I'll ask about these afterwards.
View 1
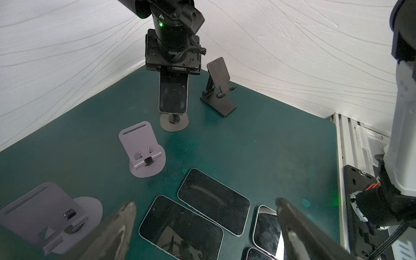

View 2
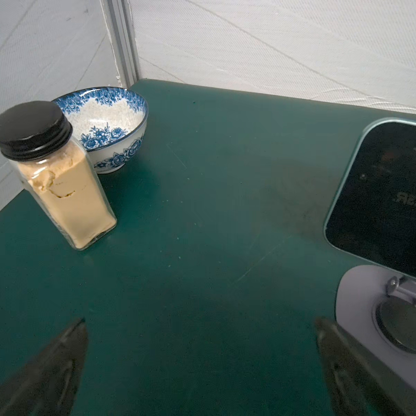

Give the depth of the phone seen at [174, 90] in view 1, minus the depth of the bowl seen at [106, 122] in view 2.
6.8 centimetres

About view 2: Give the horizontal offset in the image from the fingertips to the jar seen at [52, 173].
Left: 9.7 centimetres

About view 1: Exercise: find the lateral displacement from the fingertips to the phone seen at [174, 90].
Left: 7.5 centimetres

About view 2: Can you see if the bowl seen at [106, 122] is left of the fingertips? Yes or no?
Yes

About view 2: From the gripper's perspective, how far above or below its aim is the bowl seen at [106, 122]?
Up: 3.5 centimetres

